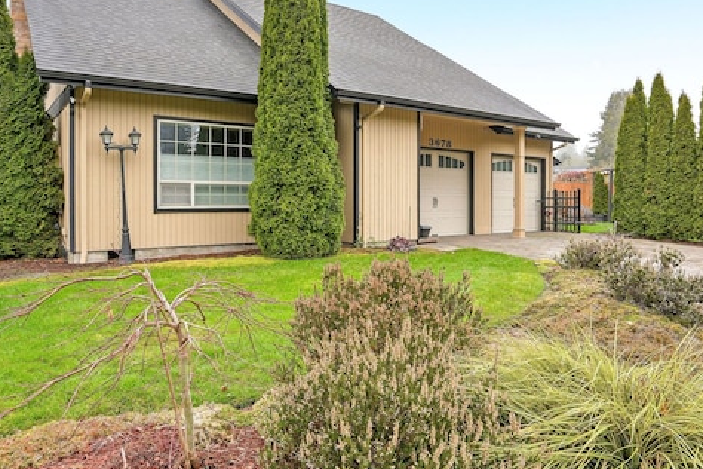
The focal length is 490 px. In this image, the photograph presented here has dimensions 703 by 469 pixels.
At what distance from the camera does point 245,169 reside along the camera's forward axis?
9.10 meters

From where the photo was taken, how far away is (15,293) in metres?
5.41

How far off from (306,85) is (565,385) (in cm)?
679

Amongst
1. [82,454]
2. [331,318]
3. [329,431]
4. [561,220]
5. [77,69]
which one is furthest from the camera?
[561,220]

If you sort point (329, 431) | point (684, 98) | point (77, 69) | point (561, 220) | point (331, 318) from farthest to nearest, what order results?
point (561, 220) → point (684, 98) → point (77, 69) → point (331, 318) → point (329, 431)

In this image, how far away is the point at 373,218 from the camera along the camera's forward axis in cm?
939

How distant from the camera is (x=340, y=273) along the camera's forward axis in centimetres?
329

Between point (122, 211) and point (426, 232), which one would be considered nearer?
point (122, 211)

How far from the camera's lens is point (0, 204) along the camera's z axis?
795 cm

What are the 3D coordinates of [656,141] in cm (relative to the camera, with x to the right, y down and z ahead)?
(743, -228, 1179)

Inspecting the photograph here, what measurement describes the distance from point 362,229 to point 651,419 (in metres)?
7.49

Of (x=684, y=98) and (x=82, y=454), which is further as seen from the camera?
(x=684, y=98)

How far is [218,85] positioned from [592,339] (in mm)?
7358

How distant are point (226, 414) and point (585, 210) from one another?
938 inches

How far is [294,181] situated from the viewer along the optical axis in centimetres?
794

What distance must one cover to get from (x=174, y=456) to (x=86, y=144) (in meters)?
6.89

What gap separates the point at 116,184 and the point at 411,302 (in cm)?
665

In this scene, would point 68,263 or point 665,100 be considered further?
point 665,100

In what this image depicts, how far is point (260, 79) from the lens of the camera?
8.25 meters

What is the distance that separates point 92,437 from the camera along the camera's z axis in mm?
2373

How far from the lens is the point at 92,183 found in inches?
304

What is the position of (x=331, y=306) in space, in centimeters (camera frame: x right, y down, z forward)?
(-12, 41, 286)

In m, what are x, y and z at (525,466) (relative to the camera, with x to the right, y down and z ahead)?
(0.56, 0.74, 1.62)
